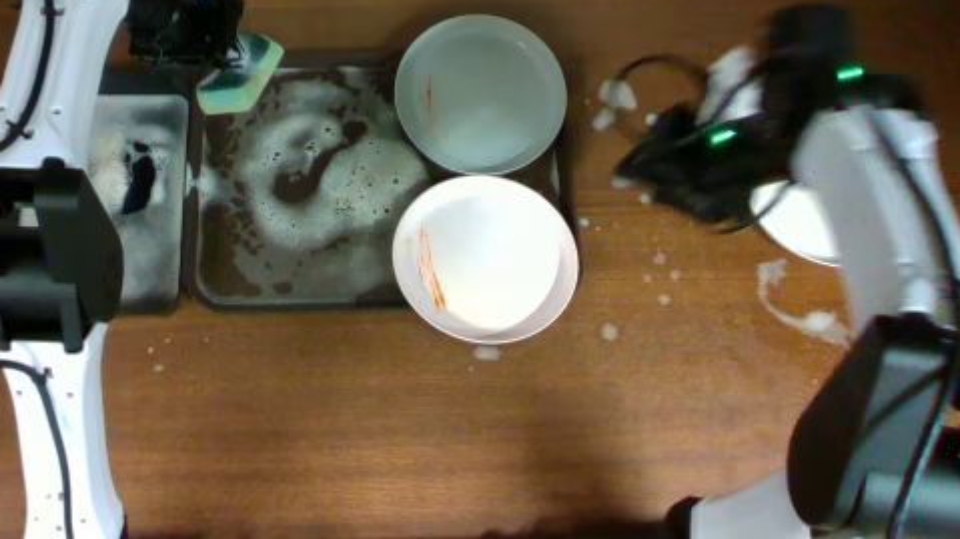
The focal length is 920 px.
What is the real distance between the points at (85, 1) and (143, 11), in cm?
13.5
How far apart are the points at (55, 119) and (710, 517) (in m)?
0.535
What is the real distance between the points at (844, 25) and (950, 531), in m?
0.367
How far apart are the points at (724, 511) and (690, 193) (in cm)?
25.0
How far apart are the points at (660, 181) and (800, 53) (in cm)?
15.7
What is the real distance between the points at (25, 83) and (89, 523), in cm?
31.7
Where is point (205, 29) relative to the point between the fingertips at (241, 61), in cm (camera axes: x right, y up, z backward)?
-1.9, 1.5, 10.1
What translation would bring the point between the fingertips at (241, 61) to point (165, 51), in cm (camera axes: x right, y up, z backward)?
-5.7, -0.2, 8.7
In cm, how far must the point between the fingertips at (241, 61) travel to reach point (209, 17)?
10.4
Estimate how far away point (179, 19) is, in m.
0.778
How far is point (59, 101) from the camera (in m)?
0.572
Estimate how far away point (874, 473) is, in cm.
45.5
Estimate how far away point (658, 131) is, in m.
0.782
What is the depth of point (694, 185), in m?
0.753
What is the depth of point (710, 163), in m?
0.734
